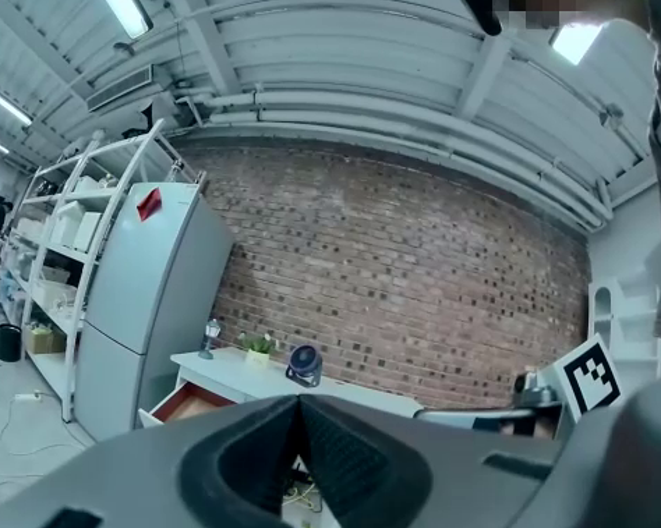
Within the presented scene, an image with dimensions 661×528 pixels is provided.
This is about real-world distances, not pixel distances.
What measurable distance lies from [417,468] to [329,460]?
0.141ft

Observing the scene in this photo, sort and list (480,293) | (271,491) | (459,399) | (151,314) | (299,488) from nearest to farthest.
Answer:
(271,491), (151,314), (299,488), (459,399), (480,293)

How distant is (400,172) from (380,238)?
25.04 inches

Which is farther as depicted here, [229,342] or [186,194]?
[229,342]

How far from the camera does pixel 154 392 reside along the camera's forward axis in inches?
28.08

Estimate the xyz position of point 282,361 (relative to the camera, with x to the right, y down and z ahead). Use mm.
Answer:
(-291, 609, 1197)

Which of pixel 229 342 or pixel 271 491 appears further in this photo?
pixel 229 342

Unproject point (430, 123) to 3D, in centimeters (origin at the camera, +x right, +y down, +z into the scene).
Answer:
(76.4, -106.1, 143.5)

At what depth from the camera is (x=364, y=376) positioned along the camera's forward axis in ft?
3.892

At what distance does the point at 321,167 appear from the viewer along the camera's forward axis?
1639 mm

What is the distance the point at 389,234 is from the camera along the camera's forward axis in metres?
1.472

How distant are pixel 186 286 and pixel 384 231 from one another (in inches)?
50.45

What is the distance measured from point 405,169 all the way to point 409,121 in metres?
0.364

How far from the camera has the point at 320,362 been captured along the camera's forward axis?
90.9cm

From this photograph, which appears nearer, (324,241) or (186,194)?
(186,194)

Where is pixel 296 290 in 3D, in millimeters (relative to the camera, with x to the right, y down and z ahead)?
(-218, 169, 1336)

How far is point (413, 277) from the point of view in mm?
1385

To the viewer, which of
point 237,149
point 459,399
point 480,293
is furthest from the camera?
point 237,149

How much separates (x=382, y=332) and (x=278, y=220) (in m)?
1.040

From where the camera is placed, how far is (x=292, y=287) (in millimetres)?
1340

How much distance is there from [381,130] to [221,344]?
193.0cm

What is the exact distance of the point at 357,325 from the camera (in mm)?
1281

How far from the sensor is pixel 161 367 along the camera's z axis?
77.1 cm
